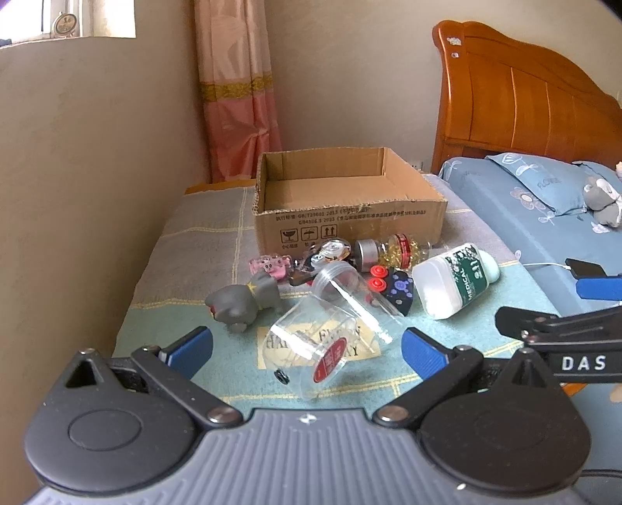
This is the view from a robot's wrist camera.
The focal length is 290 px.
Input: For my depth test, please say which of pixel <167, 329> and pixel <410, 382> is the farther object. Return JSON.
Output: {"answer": "pixel <167, 329>"}
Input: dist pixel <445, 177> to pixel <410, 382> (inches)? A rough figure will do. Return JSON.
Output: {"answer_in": 40}
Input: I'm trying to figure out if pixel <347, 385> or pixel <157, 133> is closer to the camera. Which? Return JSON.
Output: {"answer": "pixel <347, 385>"}
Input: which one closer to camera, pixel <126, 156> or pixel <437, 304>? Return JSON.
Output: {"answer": "pixel <437, 304>"}
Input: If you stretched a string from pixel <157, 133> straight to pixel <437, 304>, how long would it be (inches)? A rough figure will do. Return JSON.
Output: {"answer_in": 24}
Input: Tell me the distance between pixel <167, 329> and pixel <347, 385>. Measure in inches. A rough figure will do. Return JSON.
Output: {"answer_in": 8}
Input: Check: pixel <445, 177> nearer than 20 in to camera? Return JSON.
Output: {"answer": false}
